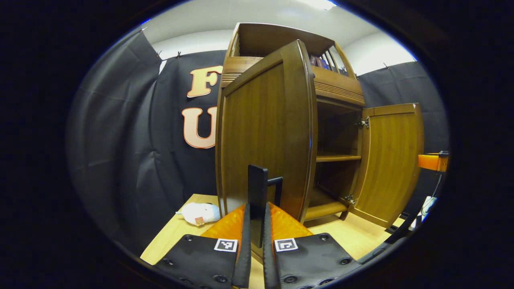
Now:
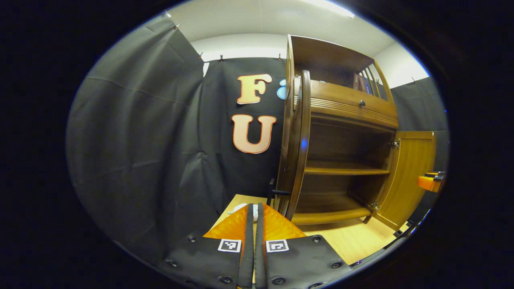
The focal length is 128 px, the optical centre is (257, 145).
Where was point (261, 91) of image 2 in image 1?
[212, 83]
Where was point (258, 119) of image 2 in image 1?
[208, 111]
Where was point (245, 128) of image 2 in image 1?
[195, 122]
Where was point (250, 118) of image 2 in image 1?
[200, 110]
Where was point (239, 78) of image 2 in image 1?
[192, 72]
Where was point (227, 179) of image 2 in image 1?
[184, 178]
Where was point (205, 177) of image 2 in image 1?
[161, 178]
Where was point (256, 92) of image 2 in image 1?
[207, 84]
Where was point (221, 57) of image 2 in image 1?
[179, 53]
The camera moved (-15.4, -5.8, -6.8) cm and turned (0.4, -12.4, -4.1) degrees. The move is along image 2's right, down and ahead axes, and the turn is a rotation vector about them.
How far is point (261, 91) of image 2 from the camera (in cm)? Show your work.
Match in image 1: (212, 83)
Lens distortion: too large to triangulate
Depth ≈ 94.3 cm
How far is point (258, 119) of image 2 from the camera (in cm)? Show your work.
Match in image 1: (208, 111)
Lens distortion: too large to triangulate
Depth ≈ 93.8 cm
